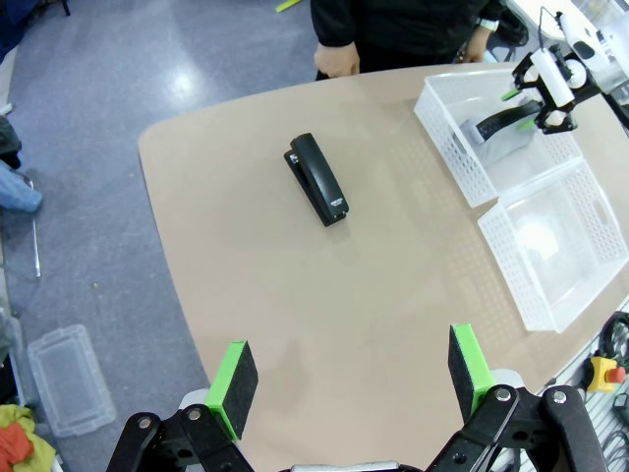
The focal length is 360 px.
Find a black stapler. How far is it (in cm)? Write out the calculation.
Pixel: (305, 157)
Opposite edges: (294, 138), (339, 219)
Apparent span = sqrt((339 - 294)**2 + (219 - 138)**2) = 93 px
Real span ~ 11.7 cm
Depth = focal length * real span / apparent span = 360 * 11.7 / 93 = 45.3 cm
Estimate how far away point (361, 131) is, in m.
0.526
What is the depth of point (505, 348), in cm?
46.4
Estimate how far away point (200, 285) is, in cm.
41.7
